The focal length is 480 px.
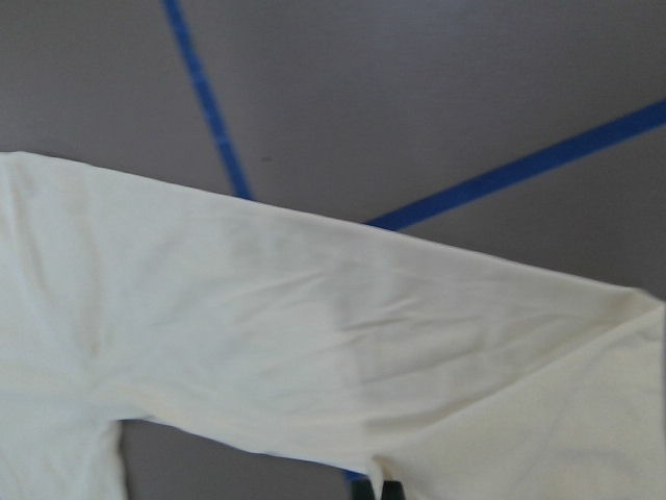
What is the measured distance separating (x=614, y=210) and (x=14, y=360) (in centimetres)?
37.4

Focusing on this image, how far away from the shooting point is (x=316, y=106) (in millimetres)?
250

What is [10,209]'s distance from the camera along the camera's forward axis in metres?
0.320

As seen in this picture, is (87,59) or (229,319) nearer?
(229,319)

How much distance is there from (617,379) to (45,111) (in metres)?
0.354

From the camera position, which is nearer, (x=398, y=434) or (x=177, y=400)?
(x=398, y=434)

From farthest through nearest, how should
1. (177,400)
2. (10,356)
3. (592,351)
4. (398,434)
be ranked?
(10,356) > (177,400) > (398,434) > (592,351)

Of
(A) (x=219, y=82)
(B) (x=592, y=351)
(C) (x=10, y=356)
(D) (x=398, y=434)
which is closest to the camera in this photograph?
(B) (x=592, y=351)

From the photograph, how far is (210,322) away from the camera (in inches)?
10.87

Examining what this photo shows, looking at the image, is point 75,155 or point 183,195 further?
point 75,155

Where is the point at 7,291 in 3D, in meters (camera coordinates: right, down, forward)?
(-0.221, 0.029, 0.325)

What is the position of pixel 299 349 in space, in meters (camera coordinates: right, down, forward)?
(-0.019, 0.054, 0.260)

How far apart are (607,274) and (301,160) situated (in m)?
0.156

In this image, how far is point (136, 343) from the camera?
296mm

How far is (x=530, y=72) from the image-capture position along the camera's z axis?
0.218 metres

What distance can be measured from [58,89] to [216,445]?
24.0 cm

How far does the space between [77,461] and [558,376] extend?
0.989ft

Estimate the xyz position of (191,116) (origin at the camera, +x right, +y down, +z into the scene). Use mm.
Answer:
(-81, -75, 274)

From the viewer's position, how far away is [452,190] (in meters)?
0.232

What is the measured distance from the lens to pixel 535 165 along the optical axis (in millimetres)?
220

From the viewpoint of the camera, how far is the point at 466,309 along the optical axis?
0.763 feet

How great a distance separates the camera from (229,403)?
0.277 meters

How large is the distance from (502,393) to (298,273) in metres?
0.117
